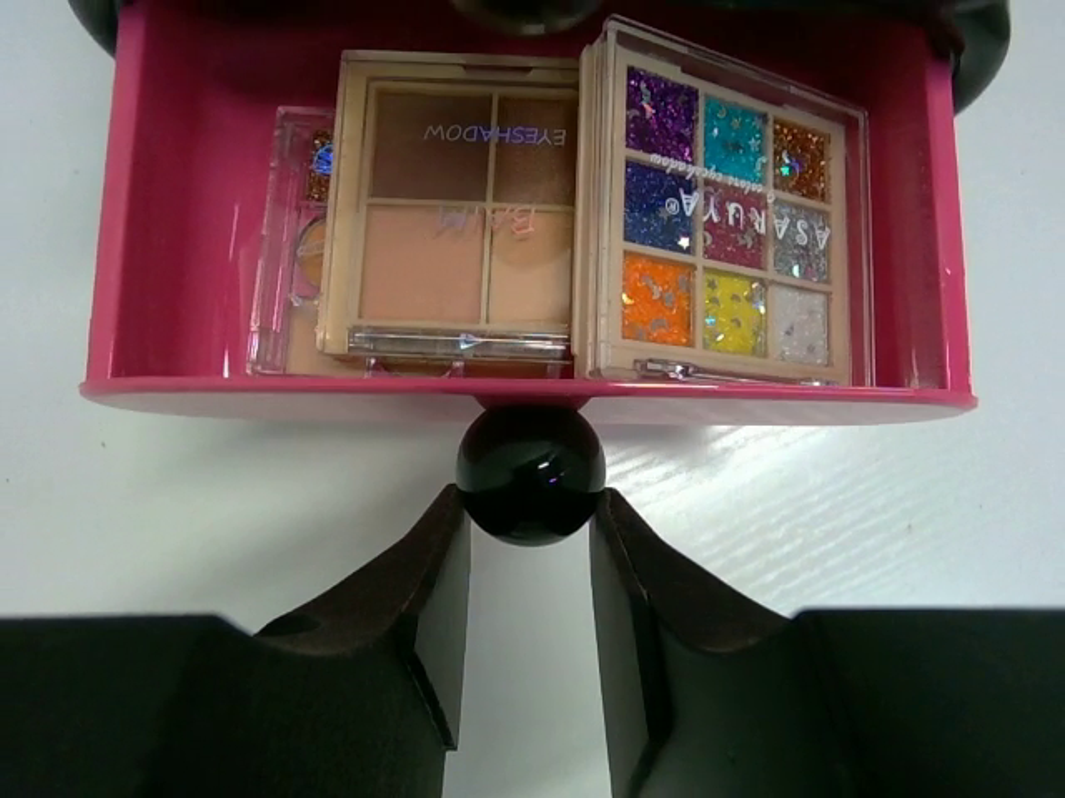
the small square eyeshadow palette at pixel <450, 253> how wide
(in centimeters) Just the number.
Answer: 5.4
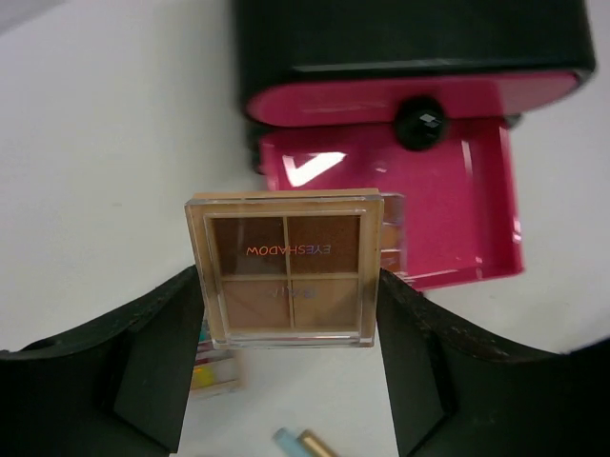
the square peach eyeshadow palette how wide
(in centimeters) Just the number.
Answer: 6.4
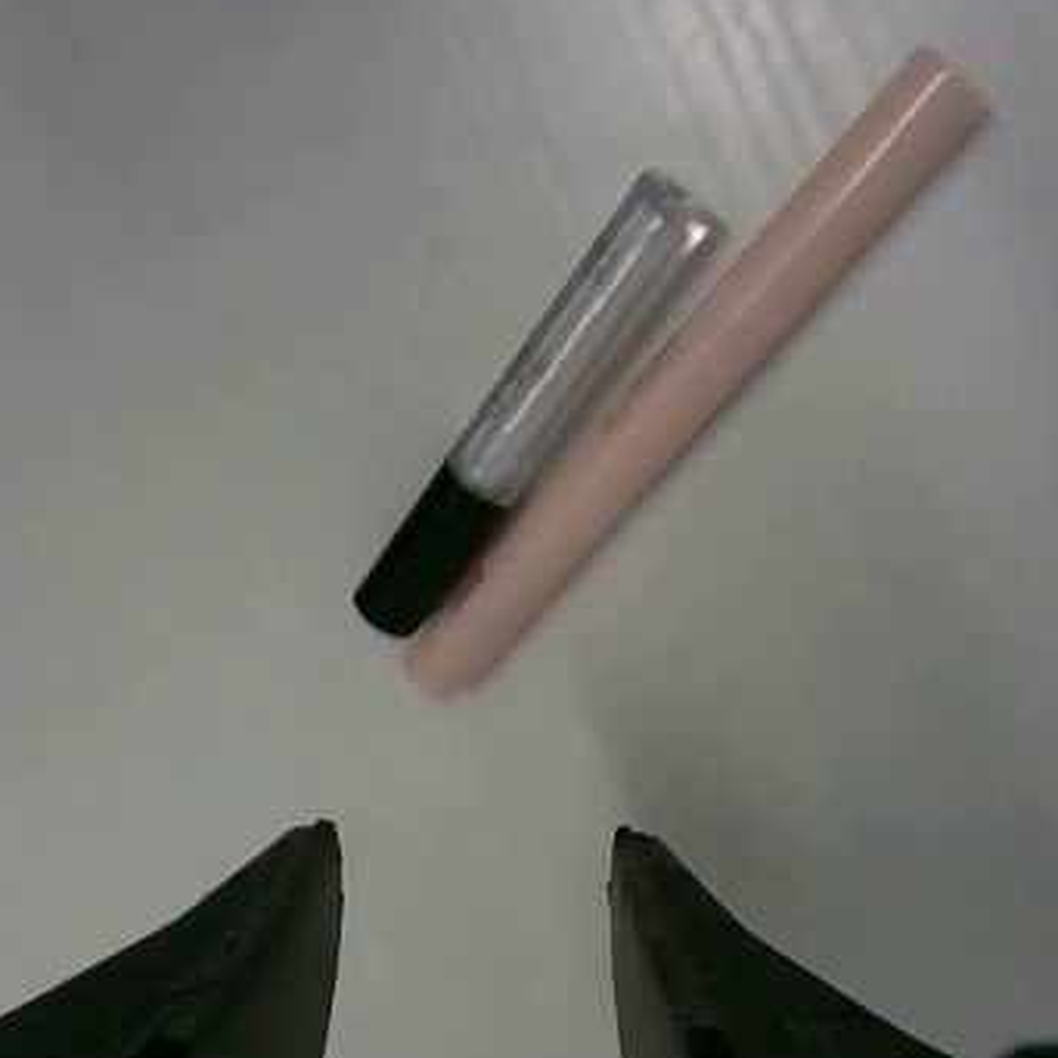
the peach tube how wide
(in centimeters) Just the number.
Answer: 1.3
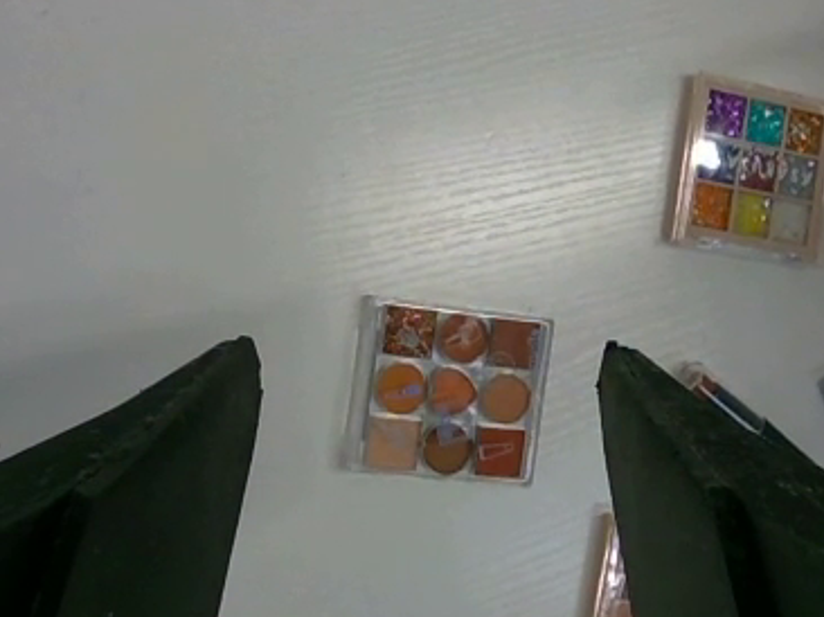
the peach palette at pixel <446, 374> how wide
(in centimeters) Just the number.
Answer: 7.2
